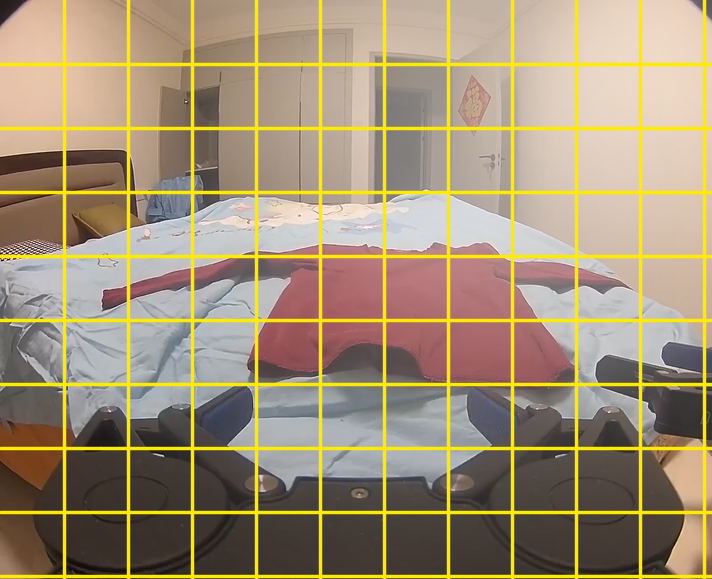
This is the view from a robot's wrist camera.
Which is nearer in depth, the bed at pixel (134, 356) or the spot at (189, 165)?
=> The bed at pixel (134, 356).
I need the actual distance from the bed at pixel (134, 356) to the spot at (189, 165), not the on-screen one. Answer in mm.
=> 3414 mm.
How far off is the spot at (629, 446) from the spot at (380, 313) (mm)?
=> 370 mm.
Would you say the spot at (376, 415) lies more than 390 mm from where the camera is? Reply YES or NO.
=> NO.
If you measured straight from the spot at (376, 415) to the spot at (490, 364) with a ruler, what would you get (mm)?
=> 130 mm.
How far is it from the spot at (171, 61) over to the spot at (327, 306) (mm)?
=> 3482 mm.
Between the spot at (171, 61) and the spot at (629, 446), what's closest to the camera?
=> The spot at (629, 446).
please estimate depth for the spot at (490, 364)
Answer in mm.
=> 322 mm.
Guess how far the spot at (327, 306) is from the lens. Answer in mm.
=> 445 mm.
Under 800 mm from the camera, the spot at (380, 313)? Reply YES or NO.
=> YES.
